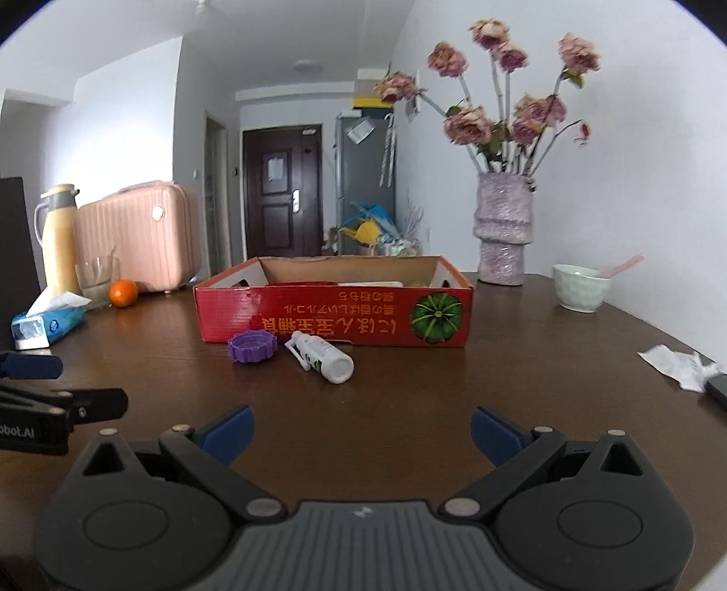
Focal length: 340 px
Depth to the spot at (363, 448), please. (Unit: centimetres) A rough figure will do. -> 23
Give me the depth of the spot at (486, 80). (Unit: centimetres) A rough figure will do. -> 101
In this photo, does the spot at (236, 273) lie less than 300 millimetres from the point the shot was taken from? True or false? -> false
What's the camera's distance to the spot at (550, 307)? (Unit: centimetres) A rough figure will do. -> 54
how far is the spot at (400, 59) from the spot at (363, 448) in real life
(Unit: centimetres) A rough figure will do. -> 329
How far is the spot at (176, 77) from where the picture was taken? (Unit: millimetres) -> 2021
